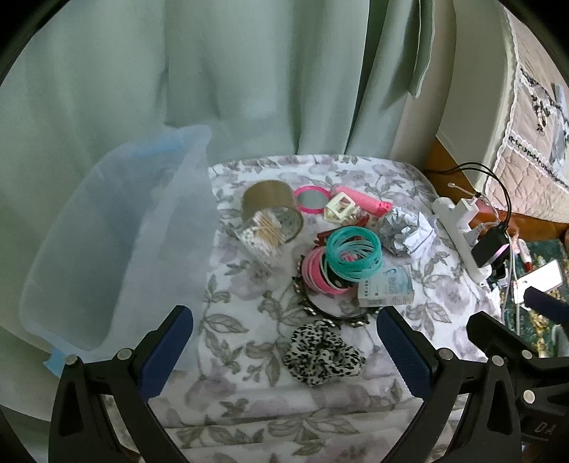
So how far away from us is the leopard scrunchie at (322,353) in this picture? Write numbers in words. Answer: Nineteen centimetres.
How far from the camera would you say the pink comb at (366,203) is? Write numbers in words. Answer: Thirty-five centimetres.
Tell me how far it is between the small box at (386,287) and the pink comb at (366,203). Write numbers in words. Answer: Seventeen centimetres.
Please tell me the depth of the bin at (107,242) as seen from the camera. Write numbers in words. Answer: Twenty-six centimetres.
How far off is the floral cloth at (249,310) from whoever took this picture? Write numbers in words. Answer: Twenty-seven centimetres.
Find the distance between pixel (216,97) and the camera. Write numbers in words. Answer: Thirty-two centimetres.
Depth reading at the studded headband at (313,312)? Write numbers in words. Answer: Twenty-five centimetres.
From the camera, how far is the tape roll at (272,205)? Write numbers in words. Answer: Twenty-seven centimetres.
